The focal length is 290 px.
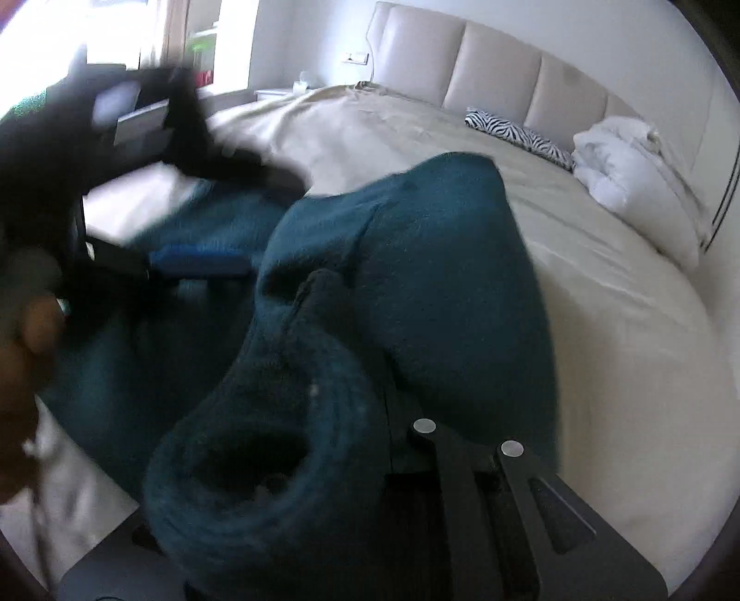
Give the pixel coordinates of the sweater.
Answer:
[416, 259]

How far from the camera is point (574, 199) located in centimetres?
64.4

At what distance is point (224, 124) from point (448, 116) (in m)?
1.078

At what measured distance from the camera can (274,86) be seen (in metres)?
1.749

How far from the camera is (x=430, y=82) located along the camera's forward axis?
129.3 centimetres

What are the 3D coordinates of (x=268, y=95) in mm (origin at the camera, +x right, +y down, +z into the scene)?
(-671, -1399, 1515)

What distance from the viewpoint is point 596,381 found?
193mm

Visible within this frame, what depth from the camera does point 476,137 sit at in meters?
0.840

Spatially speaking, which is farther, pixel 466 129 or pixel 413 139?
pixel 466 129

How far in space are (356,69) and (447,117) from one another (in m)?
1.125

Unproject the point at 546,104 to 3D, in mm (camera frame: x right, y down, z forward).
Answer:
(998, -1086, 1071)

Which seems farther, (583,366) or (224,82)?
(224,82)

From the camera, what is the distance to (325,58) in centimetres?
160.1

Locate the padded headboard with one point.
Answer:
(463,60)

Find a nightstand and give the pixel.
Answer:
(278, 95)

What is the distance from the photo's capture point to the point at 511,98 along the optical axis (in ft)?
3.768

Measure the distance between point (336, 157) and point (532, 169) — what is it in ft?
2.328

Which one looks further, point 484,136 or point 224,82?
point 224,82

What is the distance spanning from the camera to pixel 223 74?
1.463m

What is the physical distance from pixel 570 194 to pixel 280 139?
0.829 m
